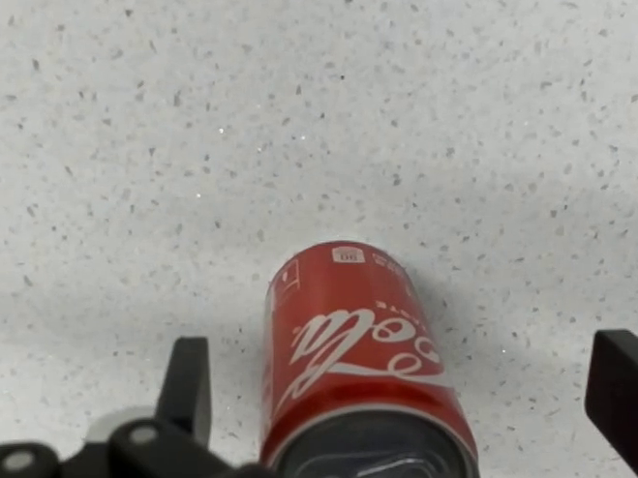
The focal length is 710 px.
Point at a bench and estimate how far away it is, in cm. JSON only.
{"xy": [142, 133], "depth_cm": 24.3}
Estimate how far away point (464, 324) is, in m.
0.273
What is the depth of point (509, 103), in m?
0.236
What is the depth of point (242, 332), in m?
0.276
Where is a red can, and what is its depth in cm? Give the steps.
Pixel: (362, 346)
Opposite edges: (263, 385), (445, 373)
Size in pixels = √((445 - 263)² + (385 - 373)²) = 182 px
True size ≈ 4.9 cm
Depth = focal length × true size / size in pixels = 710 × 4.9 / 182 = 19.1 cm
